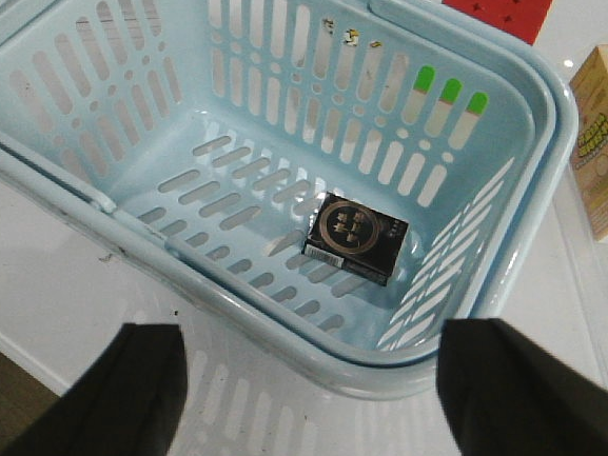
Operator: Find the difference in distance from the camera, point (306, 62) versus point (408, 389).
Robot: 17.5 centimetres.
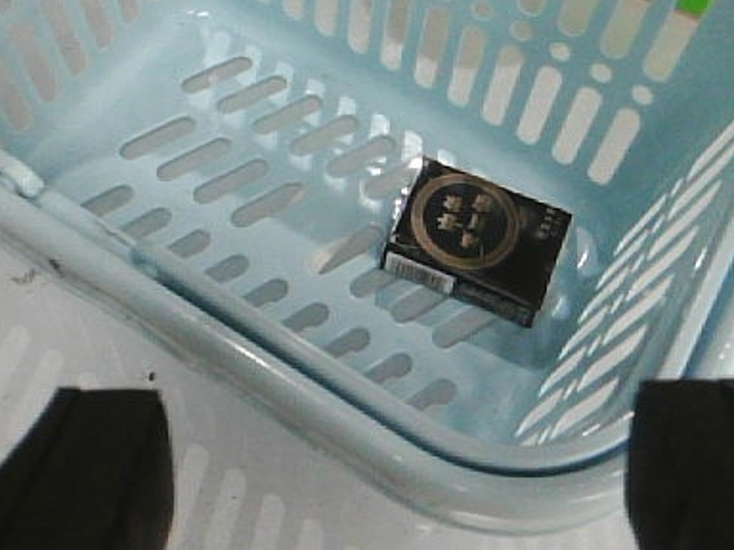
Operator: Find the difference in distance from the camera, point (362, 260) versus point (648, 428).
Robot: 32.6 centimetres.
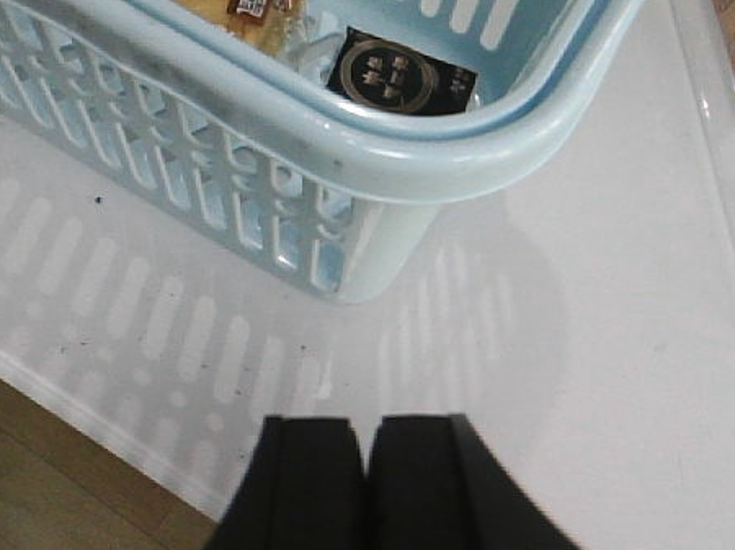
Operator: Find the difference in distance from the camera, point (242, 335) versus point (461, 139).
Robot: 16.5 centimetres.
